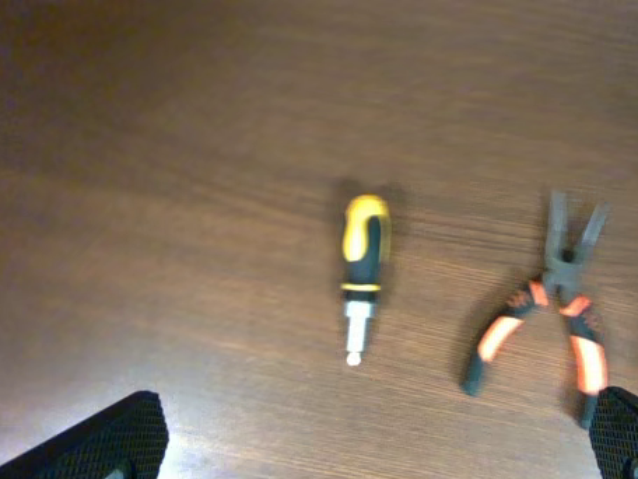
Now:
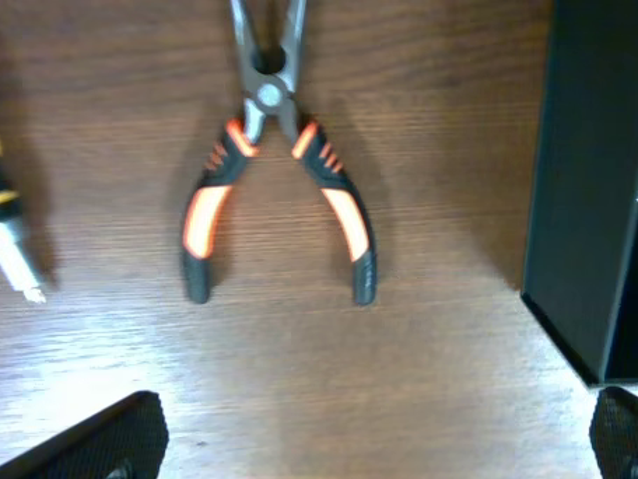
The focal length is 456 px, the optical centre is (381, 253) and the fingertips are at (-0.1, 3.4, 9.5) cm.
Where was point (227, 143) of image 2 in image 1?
[531, 294]
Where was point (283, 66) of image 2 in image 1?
[572, 259]
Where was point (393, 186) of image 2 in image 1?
[617, 351]
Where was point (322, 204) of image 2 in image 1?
[567, 350]
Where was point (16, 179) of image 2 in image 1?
[382, 281]
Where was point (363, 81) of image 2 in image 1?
[611, 280]
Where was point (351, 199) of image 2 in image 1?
[598, 349]
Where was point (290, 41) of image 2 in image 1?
[581, 246]
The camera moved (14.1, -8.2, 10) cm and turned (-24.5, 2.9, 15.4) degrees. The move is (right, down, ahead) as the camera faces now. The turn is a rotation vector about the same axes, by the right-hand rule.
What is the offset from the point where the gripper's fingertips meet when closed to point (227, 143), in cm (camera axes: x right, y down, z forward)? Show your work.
Same point in image 1: (531, 294)
Lens distortion: small
Without the rotation = (531, 294) rotated by (24.5, -2.9, -15.4) degrees = (494, 54)
Parallax in x = 494 - 227 = 267 px
Pixels from centre = 494 - 381 = 113 px
Depth = (focal length × move right - pixels from centre × move ahead) / parallax = (456 × 14.1 - 113 × 10) / 267 = (6429.6 - 1130) / 267 = 5299.6 / 267 = 19.8 cm
Right of the camera = (x - centre x) × depth / focal length = (227 - 381) × 19.8 / 456 = -6.7 cm
Down from the camera = (y - centre y) × depth / focal length = (143 - 253) × 19.8 / 456 = -4.8 cm
Offset = (right, down, depth) - fingertips = (-6.7, -4.8, 19.8) - (-0.1, 3.4, 9.5) = (-6.6, -8.2, 10.3) cm
Between the fingers? no
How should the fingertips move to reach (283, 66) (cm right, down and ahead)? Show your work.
Same point in image 1: (572, 259)
Lens distortion: small
Without the rotation = (572, 259) rotated by (24.5, -2.9, -15.4) degrees = (532, 1)
Parallax in x = 532 - 283 = 249 px
Pixels from centre = 532 - 381 = 151 px
Depth = (focal length × move right - pixels from centre × move ahead) / parallax = (456 × 14.1 - 151 × 10) / 249 = (6429.6 - 1510) / 249 = 4919.6 / 249 = 19.8 cm
Right of the camera = (x - centre x) × depth / focal length = (283 - 381) × 19.8 / 456 = -4.3 cm
Down from the camera = (y - centre y) × depth / focal length = (66 - 253) × 19.8 / 456 = -8.1 cm
Offset = (right, down, depth) - fingertips = (-4.3, -8.1, 19.8) - (-0.1, 3.4, 9.5) = (-4.2, -11.5, 10.3) cm
Between the fingers? no
